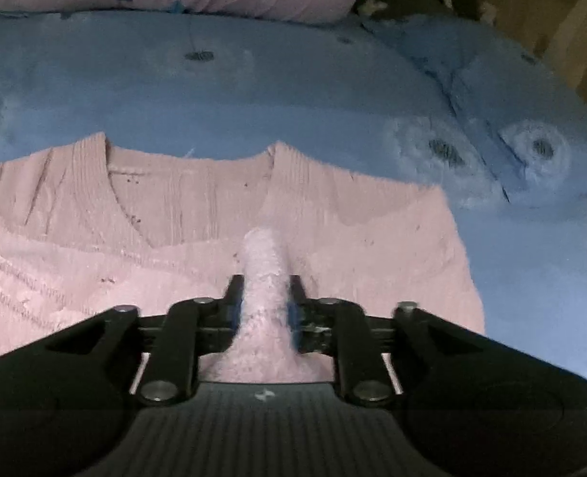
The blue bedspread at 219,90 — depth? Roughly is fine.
Looks like 41 cm.

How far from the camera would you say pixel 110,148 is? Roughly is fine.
I'd estimate 28 cm.

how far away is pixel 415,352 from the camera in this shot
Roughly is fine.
Looks like 8 cm.

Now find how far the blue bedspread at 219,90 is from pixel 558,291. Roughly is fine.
~45 cm

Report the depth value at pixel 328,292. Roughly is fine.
Depth: 24 cm.

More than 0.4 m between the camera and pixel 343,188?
no

